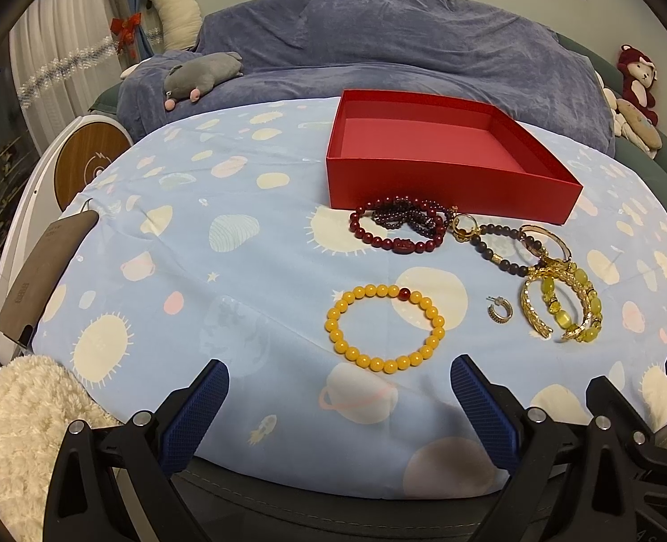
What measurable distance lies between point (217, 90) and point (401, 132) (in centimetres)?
94.6

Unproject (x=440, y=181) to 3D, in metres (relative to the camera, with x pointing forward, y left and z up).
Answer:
(0.194, -0.083, 0.070)

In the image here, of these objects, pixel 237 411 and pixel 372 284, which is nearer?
pixel 237 411

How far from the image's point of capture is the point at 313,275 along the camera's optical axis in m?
0.183

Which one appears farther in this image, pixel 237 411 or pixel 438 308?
pixel 438 308

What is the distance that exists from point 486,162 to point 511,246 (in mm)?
148

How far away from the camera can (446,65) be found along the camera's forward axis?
905 mm

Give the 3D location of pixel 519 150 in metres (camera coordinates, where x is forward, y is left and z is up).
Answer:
(0.274, -0.241, 0.159)

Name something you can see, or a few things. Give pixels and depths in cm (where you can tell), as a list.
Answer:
- small hoop earring (500, 313)
- grey plush (203, 73): 82.7 cm
- brown tag (42, 275)
- orange bead bracelet (384, 328)
- fluffy white rug (29, 426)
- empty red box (449, 190): 19.9 cm

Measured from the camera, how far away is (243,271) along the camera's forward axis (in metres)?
0.188

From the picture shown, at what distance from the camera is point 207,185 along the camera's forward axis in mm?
274

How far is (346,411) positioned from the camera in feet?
0.405

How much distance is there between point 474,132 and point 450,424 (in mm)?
402

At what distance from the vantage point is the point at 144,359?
144mm

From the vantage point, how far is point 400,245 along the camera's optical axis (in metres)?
0.190

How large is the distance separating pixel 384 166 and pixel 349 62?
1.199 metres

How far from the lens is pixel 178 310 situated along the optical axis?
0.170 m

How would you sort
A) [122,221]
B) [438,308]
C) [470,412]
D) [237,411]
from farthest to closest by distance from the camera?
[122,221] → [438,308] → [237,411] → [470,412]
